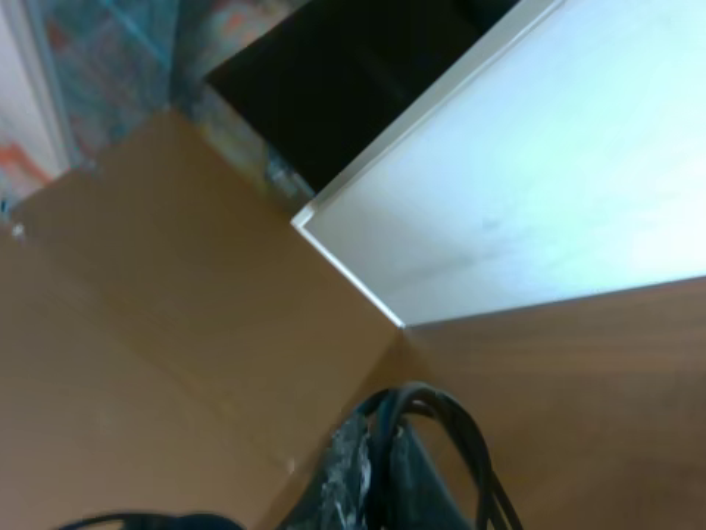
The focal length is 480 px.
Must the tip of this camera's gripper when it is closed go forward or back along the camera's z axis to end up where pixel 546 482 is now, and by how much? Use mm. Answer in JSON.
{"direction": "forward", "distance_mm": 415}

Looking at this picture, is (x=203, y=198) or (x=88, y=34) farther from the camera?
(x=88, y=34)

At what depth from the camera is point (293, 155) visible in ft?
3.711

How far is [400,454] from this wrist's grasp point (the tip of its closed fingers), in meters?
0.022

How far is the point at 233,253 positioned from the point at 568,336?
0.717 meters

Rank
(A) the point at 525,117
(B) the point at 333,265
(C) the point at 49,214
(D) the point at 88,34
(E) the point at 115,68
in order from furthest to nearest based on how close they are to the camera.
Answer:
1. (E) the point at 115,68
2. (D) the point at 88,34
3. (B) the point at 333,265
4. (C) the point at 49,214
5. (A) the point at 525,117

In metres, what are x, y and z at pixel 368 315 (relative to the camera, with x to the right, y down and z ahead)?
(0.041, 0.125, 1.184)

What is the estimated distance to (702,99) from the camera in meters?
0.425

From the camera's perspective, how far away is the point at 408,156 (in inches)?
29.36

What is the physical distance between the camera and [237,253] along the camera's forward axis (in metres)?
1.084

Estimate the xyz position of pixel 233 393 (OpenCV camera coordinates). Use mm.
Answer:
(-248, 269, 1016)

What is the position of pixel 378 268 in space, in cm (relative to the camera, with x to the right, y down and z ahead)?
(6.0, 0.8, 107.2)

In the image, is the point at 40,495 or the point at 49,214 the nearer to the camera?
the point at 40,495

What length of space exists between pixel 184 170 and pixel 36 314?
15.77 inches

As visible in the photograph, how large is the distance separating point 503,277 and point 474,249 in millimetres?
71

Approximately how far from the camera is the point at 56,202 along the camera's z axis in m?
0.949

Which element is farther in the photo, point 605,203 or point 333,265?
point 333,265

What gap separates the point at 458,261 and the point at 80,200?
29.24 inches

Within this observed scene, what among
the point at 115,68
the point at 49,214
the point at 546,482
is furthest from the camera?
the point at 115,68

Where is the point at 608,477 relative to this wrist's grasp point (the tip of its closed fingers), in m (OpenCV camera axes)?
(0.247, 0.176, 0.361)

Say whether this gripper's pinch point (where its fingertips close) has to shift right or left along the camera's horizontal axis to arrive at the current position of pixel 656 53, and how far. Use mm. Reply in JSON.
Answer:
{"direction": "right", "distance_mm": 278}

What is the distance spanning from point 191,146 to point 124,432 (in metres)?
0.606

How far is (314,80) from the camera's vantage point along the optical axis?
1166 millimetres

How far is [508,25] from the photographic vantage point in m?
0.520

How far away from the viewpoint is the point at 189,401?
0.977m

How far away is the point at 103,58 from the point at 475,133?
87.84 inches

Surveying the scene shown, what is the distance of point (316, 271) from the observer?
3.787 ft
